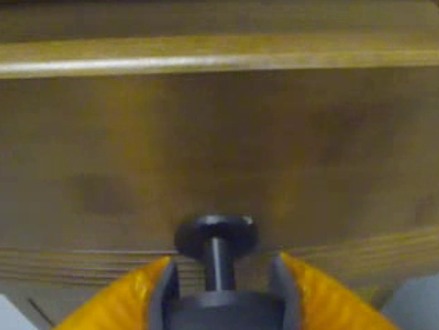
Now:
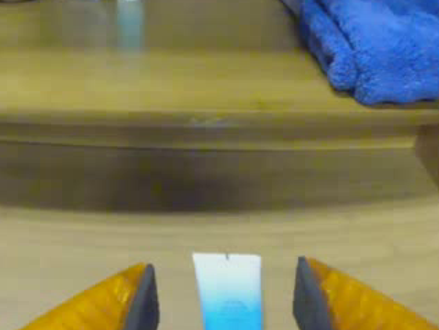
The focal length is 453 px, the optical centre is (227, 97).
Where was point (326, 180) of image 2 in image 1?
[351, 26]
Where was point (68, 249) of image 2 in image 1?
hidden
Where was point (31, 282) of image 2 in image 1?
hidden
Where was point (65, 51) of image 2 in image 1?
out of view
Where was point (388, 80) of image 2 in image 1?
out of view
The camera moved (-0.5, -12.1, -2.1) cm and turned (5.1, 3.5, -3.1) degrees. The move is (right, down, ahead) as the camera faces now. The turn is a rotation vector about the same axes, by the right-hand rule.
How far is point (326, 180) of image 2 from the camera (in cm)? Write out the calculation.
Match in image 1: (351, 26)
Lens distortion: too large to triangulate
Depth by eye ~ 41.4 cm
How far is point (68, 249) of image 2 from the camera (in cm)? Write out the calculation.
Match in image 1: hidden, so can't triangulate
Depth by eye ~ 31.0 cm
